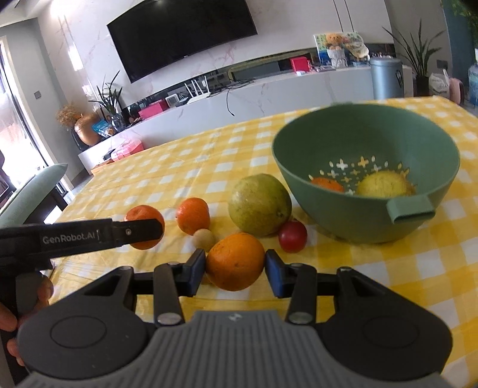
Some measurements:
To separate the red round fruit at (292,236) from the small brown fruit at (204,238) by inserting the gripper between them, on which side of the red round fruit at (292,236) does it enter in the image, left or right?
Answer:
left
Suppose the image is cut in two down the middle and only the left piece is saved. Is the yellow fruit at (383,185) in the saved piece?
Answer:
no
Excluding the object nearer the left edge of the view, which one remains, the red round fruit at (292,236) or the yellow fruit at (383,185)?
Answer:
the yellow fruit
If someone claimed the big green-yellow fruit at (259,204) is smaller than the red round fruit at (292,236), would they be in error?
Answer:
yes
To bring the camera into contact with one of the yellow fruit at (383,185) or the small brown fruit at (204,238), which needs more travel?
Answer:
the small brown fruit
